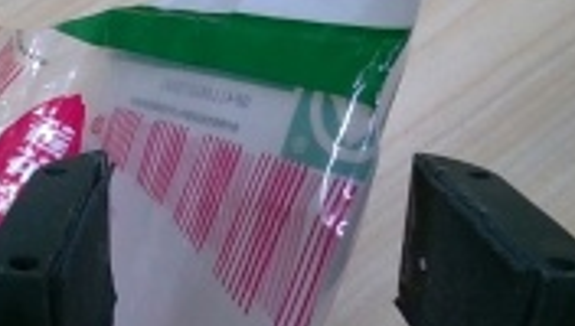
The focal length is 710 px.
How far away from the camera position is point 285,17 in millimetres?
109

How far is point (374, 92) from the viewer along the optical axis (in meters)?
0.093

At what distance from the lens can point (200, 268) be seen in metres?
0.103

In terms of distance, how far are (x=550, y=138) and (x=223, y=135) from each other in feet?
0.360

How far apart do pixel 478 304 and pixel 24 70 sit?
0.331ft

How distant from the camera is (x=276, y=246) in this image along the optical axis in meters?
0.094

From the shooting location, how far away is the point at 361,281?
0.162 metres

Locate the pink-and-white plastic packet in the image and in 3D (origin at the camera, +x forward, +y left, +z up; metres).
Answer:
(174, 226), at (0.109, 0.018, -0.010)

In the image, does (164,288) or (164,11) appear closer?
(164,288)

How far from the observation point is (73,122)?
13.5 cm

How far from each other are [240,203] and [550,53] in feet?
0.440

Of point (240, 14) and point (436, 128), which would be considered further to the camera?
point (436, 128)

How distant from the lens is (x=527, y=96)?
19.5 centimetres

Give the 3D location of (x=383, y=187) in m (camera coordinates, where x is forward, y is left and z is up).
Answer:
(0.177, -0.023, -0.006)

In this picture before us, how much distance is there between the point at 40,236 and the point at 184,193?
1.38 inches

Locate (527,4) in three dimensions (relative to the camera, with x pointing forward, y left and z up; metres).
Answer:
(0.215, -0.068, 0.045)

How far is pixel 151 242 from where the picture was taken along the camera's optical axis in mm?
111

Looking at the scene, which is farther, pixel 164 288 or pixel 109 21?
pixel 109 21
